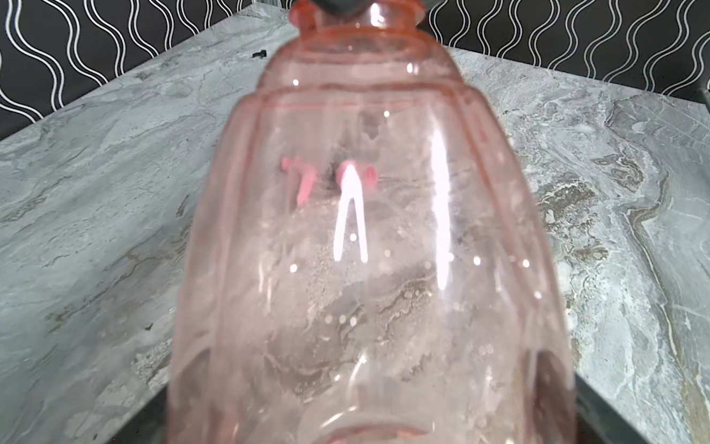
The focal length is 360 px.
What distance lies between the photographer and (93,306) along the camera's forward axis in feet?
0.853

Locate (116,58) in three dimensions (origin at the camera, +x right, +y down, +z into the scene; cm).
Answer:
(-29.7, -19.4, 45.2)

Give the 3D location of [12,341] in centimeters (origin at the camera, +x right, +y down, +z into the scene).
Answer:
(-20.5, 6.4, 24.6)

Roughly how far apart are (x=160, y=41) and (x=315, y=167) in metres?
0.548

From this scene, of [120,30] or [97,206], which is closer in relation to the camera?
[97,206]

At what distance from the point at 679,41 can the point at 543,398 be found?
0.604 metres

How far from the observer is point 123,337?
24.8 cm

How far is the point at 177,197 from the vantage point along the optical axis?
0.318 meters

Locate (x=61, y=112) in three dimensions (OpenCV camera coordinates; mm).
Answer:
(-302, -109, 386)

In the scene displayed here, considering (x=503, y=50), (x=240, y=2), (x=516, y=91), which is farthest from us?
(x=240, y=2)

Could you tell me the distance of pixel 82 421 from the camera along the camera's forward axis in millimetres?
221

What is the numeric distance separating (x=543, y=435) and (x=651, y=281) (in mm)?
285

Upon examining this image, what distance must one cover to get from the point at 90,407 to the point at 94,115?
0.285 metres

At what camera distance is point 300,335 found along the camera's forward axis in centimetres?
6.6

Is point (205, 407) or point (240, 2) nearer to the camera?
point (205, 407)

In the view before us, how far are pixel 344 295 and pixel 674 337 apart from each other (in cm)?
29.5

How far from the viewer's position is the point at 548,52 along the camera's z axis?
51.2 centimetres

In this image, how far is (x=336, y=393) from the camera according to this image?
0.214 ft

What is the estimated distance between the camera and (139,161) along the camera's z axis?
13.51 inches

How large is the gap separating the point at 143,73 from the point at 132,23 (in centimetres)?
7.8

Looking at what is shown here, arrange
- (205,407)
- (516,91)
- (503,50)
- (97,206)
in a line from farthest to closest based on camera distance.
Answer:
(503,50), (516,91), (97,206), (205,407)

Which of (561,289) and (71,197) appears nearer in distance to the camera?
(561,289)

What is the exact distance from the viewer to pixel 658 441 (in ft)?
0.695
